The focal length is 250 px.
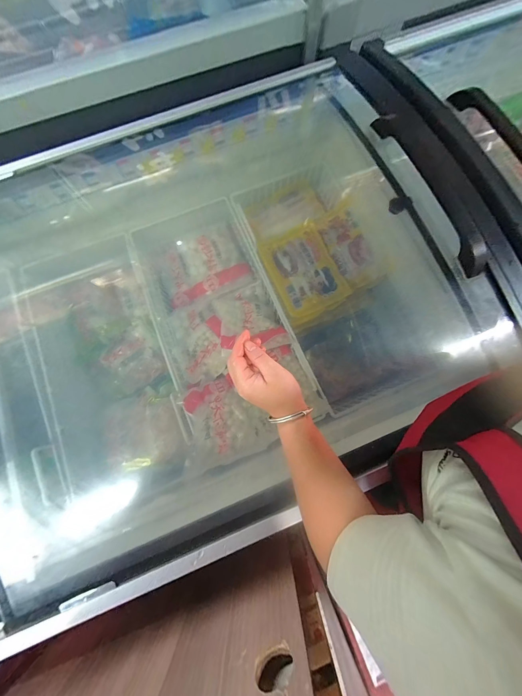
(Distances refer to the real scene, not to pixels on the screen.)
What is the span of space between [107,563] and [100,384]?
0.459m

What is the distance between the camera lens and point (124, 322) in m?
0.759

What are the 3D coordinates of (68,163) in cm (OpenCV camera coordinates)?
(-40.0, -38.3, 52.3)

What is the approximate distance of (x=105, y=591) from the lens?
0.351 metres

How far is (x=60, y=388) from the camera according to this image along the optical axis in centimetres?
65.3

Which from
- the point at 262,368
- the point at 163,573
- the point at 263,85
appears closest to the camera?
the point at 262,368

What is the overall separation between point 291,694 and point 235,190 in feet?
2.877

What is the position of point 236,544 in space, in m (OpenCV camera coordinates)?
(-0.036, 0.283, 0.361)

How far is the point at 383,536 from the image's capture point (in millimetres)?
215

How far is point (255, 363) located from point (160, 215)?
57.4 cm

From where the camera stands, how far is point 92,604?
1.136ft

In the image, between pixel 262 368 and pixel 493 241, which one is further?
pixel 493 241

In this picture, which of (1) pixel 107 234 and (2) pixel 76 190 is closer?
(2) pixel 76 190

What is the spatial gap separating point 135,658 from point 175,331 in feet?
1.885

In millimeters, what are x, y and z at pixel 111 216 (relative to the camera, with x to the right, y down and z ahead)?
(-372, -327, 627)

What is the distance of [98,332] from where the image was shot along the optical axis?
74.6 cm

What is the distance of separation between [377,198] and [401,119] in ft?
0.507

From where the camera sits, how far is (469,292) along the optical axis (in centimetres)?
42.0

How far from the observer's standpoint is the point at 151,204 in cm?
64.1

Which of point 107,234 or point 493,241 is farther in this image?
point 107,234

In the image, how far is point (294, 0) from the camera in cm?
59.0

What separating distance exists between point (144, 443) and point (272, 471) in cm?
34.0

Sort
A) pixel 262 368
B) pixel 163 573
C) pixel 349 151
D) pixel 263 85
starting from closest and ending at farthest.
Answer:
1. pixel 262 368
2. pixel 163 573
3. pixel 263 85
4. pixel 349 151
